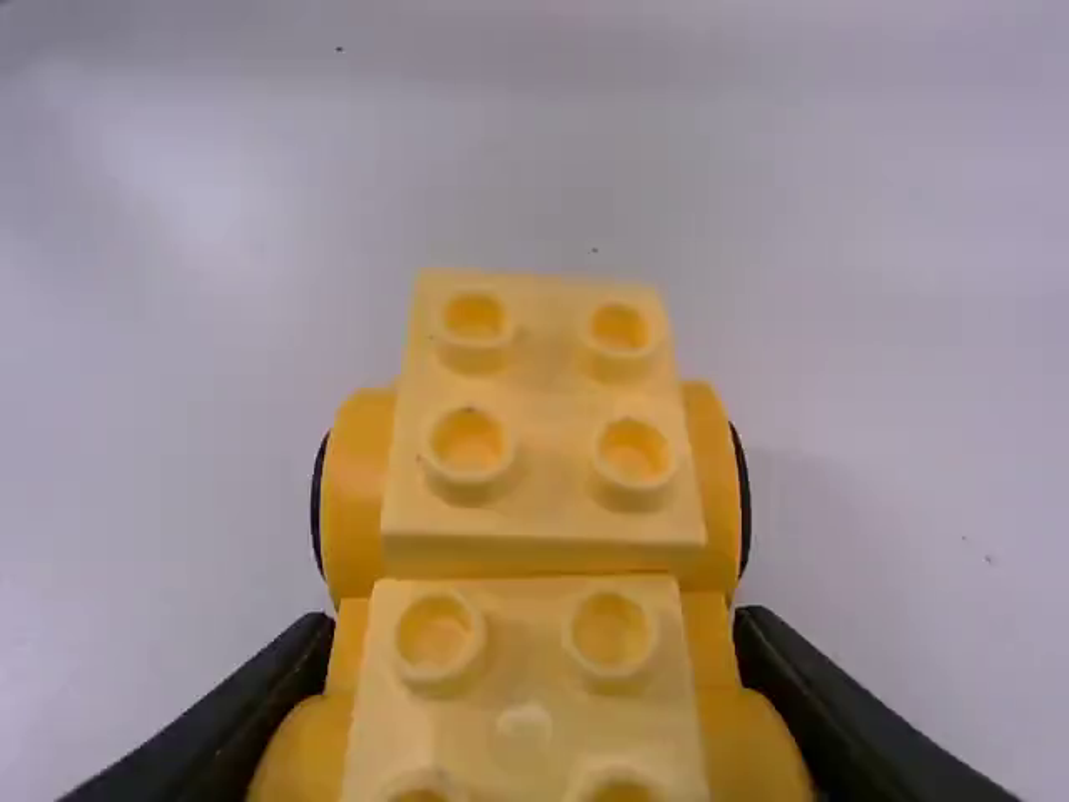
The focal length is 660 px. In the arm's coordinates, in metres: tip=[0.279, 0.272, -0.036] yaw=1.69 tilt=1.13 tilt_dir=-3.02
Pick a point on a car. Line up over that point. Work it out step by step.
Car: at (545, 428)
Going straight down, the gripper lands at: (541, 648)
Error right in the image ≈ 0.002 m
Error up in the image ≈ 0.013 m
Image right, in the arm's axes = (cos(yaw), sin(yaw)) = (cos(1.69), sin(1.69)) = (-0.119, 0.993)
Image up, in the arm's axes = (-sin(yaw), cos(yaw)) = (-0.993, -0.119)
Move = error right × image right + error up × image up = 0.002 × (-0.119, 0.993) + 0.013 × (-0.993, -0.119) = (-0.013, 0.000) m
Goal = tip + move = (0.279, 0.272) + (-0.013, 0.000) = (0.266, 0.272) m
Distance to move = √((-0.013)² + 0.000²) = 0.013 m
Already lined up (within 0.02 m)? 0.013 < 0.02, so yes
